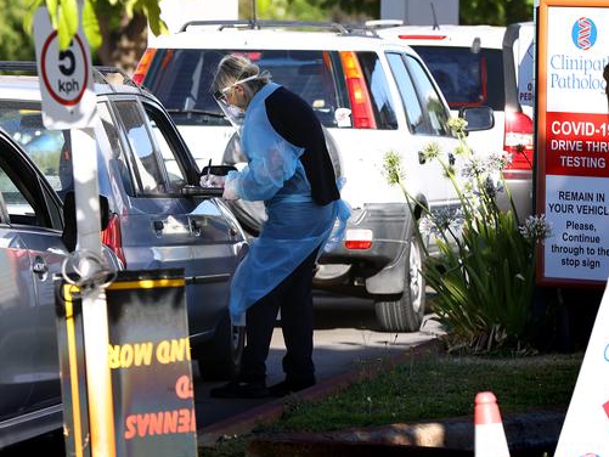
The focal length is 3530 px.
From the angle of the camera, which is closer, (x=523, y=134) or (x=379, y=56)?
(x=379, y=56)

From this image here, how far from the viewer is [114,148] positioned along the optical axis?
18.0 m

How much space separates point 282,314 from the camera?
2036 cm

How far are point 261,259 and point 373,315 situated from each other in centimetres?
937

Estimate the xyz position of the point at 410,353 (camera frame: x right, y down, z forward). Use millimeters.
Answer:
(647, 762, 21572)

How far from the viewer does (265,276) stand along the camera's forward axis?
19612 millimetres

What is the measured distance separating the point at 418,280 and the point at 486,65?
9007mm

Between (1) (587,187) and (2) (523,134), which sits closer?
(1) (587,187)

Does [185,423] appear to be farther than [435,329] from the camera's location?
No

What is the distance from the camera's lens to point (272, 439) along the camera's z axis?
14.8 m

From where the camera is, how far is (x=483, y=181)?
22225mm

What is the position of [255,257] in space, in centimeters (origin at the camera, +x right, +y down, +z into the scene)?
(-27, 16, 1969)

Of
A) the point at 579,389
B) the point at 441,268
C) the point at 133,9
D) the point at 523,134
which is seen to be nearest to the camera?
the point at 133,9

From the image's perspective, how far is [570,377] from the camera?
18705 mm

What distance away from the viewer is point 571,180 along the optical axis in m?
21.7

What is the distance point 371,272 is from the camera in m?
25.0

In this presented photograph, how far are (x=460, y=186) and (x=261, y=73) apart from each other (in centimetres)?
912

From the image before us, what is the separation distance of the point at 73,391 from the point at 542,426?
3.37 metres

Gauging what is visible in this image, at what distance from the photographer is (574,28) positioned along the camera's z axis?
2114cm

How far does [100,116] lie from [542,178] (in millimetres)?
4647

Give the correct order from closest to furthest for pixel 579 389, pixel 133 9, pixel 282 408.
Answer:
pixel 133 9, pixel 579 389, pixel 282 408

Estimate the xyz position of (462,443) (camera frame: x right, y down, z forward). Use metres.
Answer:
(0.67, 0.90, 14.86)

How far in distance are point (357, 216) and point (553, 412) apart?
8657mm
